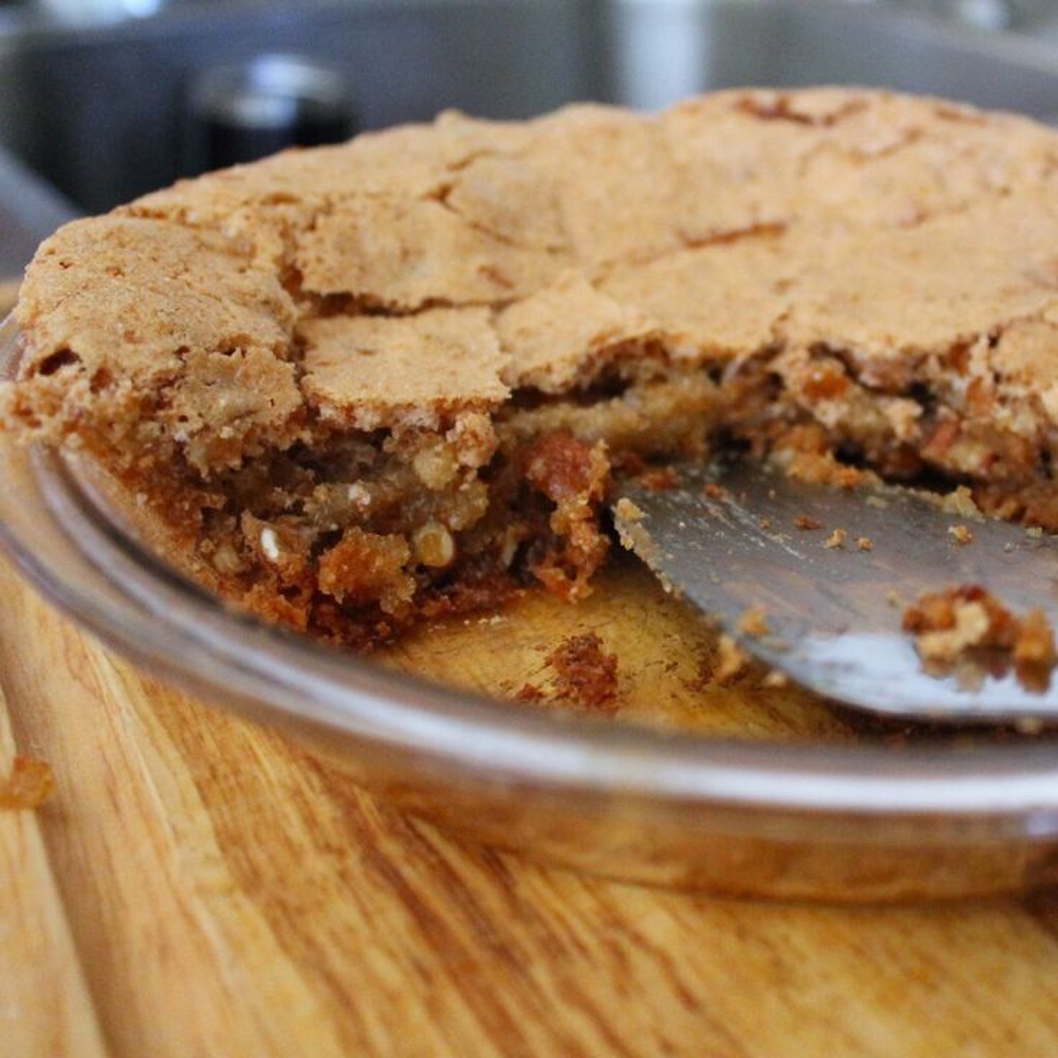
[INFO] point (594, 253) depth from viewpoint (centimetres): 37
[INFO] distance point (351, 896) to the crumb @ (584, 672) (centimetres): 6
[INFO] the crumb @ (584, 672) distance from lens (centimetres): 31
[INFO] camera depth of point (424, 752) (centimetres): 24
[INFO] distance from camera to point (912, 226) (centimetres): 38
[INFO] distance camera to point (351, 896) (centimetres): 27
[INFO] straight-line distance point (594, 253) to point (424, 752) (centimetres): 15
